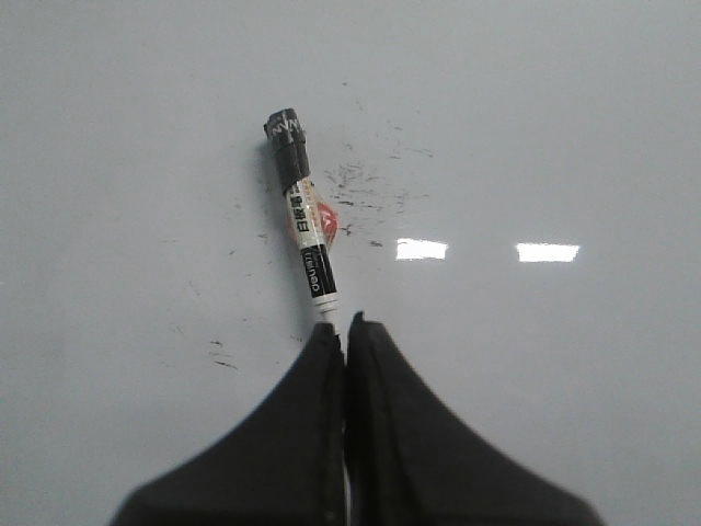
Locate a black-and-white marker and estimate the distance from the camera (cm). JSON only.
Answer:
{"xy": [302, 230], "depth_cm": 29.8}

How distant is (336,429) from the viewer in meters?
0.09

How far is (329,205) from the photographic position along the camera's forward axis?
32.6 cm

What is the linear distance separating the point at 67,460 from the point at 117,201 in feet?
0.51

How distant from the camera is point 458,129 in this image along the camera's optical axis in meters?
0.33

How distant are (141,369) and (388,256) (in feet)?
0.53

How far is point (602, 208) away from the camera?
333mm

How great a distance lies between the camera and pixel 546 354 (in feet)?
1.08

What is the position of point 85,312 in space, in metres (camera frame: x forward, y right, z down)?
(0.322, -0.158, 0.044)

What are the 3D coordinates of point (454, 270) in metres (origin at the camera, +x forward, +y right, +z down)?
(0.325, 0.062, 0.019)

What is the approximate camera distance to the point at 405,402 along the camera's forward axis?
8.5cm

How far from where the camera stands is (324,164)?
1.076ft

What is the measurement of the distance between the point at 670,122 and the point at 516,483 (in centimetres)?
34.0

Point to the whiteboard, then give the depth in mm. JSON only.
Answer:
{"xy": [549, 132], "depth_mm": 333}

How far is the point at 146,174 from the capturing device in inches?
12.91

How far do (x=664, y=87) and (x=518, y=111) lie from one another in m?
0.09
